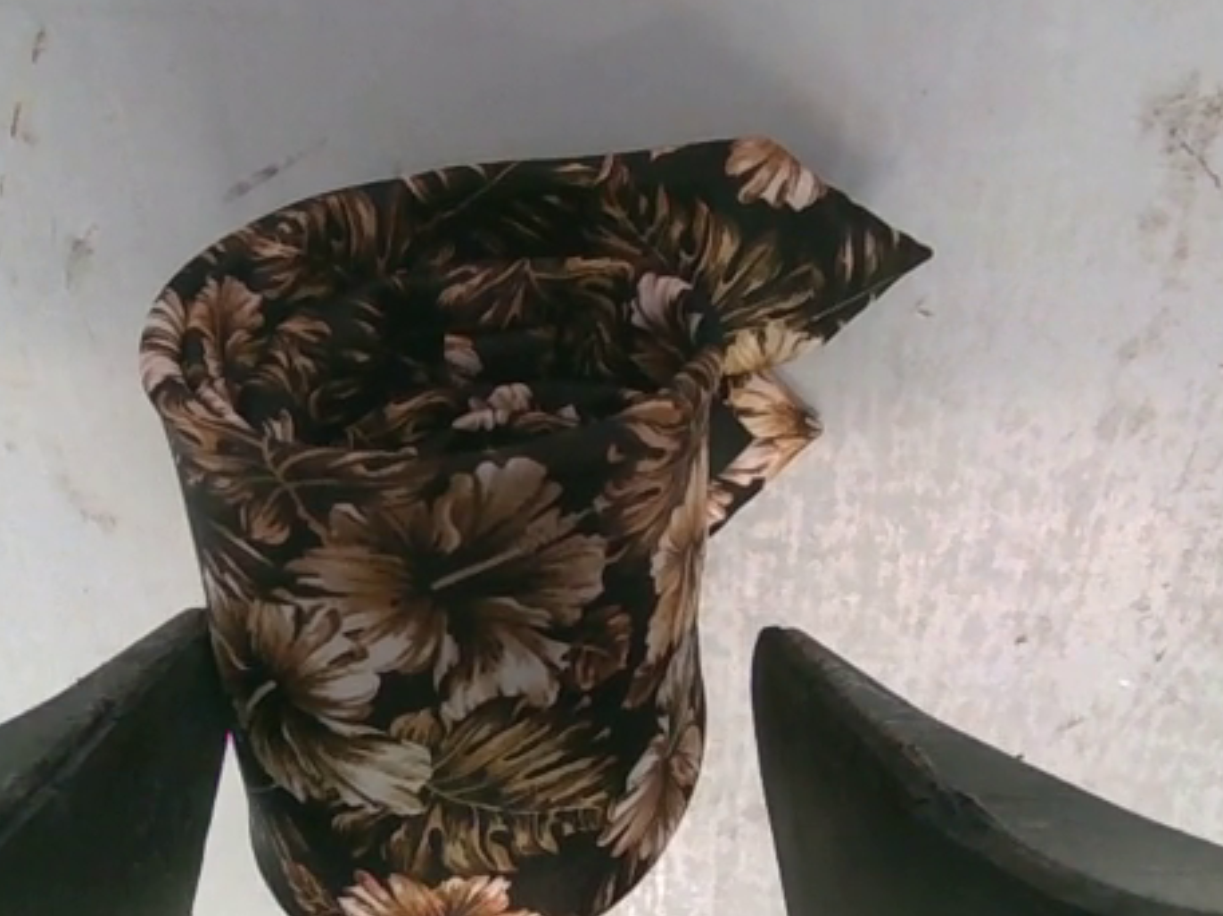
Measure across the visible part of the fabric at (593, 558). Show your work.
Physical size ≈ 8.7 cm
Opposite edges: (501, 163), (661, 849)
Size in the image = √((661 - 501)² + (849 - 163)²) = 704 px
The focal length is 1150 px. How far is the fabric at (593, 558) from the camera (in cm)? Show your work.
Depth = focal length · physical size / size in the image = 1150 · 8.7 / 704 = 14.2 cm
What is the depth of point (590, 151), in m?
0.155
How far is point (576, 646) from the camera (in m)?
0.118
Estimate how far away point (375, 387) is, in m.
0.145
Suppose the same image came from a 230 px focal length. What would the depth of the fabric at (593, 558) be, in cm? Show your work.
Depth = focal length · physical size / size in the image = 230 · 8.7 / 704 = 2.8 cm
